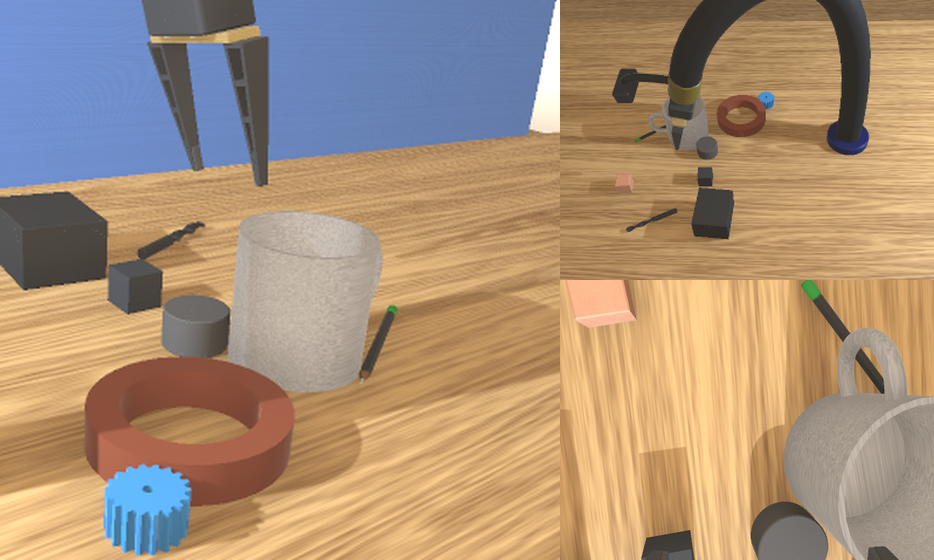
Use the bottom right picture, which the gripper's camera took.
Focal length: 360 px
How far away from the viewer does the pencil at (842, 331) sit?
236 mm
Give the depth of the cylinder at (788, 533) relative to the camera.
222 mm
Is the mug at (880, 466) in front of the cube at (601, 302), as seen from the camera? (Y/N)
N
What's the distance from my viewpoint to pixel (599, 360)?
219 mm
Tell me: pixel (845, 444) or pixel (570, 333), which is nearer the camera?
pixel (845, 444)
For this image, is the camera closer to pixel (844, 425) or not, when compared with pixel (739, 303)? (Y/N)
Y
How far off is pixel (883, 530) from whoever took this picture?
226 mm
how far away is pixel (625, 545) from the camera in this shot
233 mm
